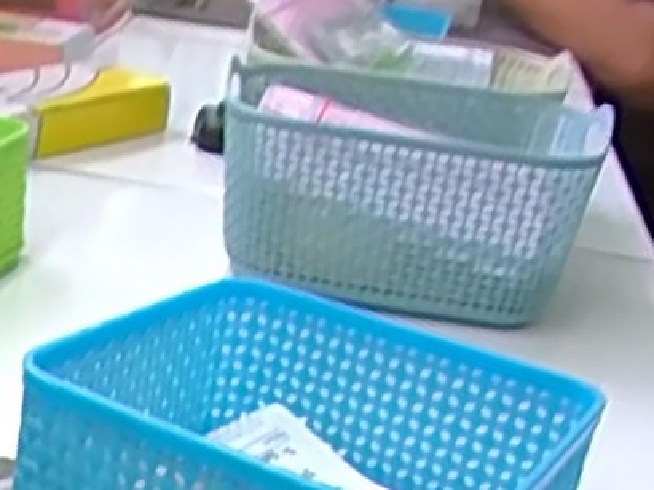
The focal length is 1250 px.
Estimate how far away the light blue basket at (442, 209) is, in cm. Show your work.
Edges: (223, 167), (583, 219)
Actual span: about 17.3 cm
Span in pixels = sqrt((583 - 223)^2 + (219 - 167)^2) = 364 px
Depth = focal length * actual span / span in pixels = 1250 * 17.3 / 364 = 59.4 cm
